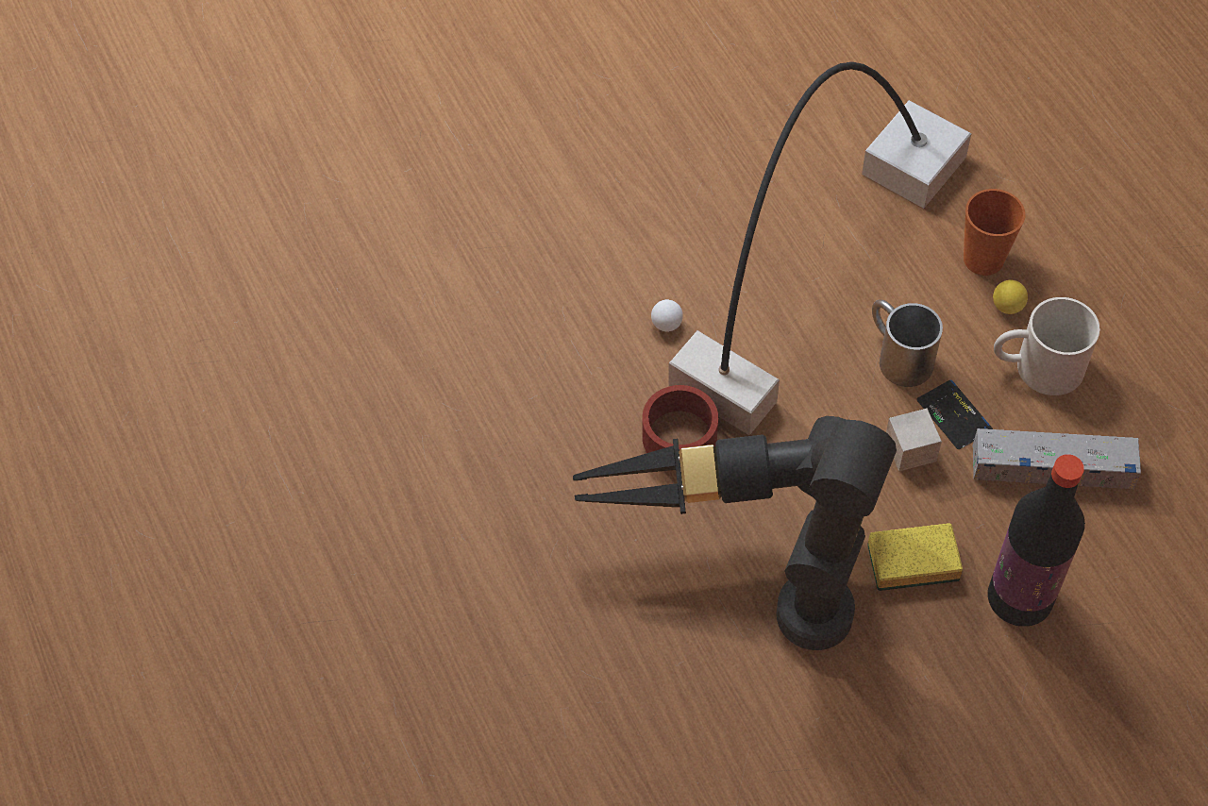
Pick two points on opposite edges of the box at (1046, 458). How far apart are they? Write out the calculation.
Real size: about 19.4 cm
Edges: (973, 454), (1139, 463)
Size in the image = sqrt((1139 - 973)^2 + (463 - 454)^2) = 166 px
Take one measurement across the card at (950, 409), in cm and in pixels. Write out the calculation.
Real size: about 7.9 cm
Edges: (934, 389), (974, 438)
Size in the image = sqrt((974 - 934)^2 + (438 - 389)^2) = 63 px
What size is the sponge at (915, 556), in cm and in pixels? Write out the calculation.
Real size: about 10.1 cm
Edges: (871, 562), (957, 551)
Size in the image = sqrt((957 - 871)^2 + (562 - 551)^2) = 87 px
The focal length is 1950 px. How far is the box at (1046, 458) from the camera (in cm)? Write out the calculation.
Depth = focal length * real size / size in the image = 1950 * 19.4 / 166 = 227.9 cm
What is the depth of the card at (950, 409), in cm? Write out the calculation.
Depth = focal length * real size / size in the image = 1950 * 7.9 / 63 = 244.5 cm
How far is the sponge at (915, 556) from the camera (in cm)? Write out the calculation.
Depth = focal length * real size / size in the image = 1950 * 10.1 / 87 = 226.4 cm
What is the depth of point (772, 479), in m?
2.18
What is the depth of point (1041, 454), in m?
2.30
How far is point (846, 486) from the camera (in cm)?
189.6
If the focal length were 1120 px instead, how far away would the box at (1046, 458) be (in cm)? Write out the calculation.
Depth = focal length * real size / size in the image = 1120 * 19.4 / 166 = 130.9 cm
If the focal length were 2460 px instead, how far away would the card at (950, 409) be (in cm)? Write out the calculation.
Depth = focal length * real size / size in the image = 2460 * 7.9 / 63 = 308.5 cm
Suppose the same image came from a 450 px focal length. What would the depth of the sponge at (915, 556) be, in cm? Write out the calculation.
Depth = focal length * real size / size in the image = 450 * 10.1 / 87 = 52.2 cm
